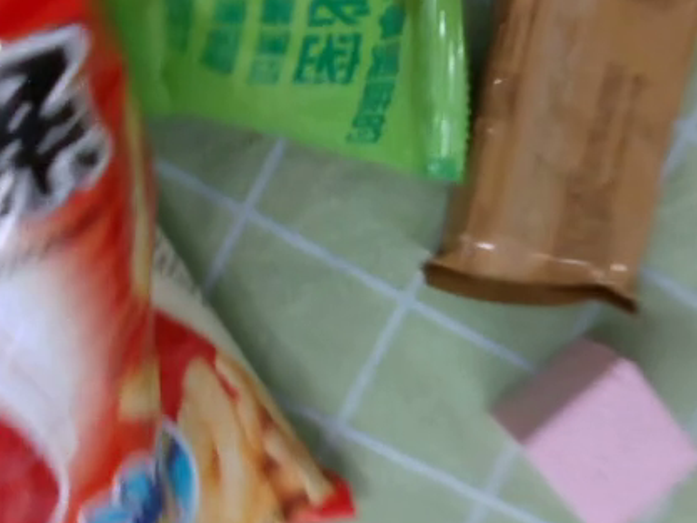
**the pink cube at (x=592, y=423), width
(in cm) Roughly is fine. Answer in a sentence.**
In reality, the pink cube at (x=592, y=423) is 5 cm wide.

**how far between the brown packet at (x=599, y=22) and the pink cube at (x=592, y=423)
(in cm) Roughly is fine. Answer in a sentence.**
As the crow flies, the brown packet at (x=599, y=22) to the pink cube at (x=592, y=423) is 11 cm.

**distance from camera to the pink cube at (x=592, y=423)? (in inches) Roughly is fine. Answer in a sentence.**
The distance between the lens and the pink cube at (x=592, y=423) is 10 in.

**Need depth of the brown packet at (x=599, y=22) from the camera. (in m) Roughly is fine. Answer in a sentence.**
Along the camera's viewing axis, the brown packet at (x=599, y=22) is 0.27 m out.

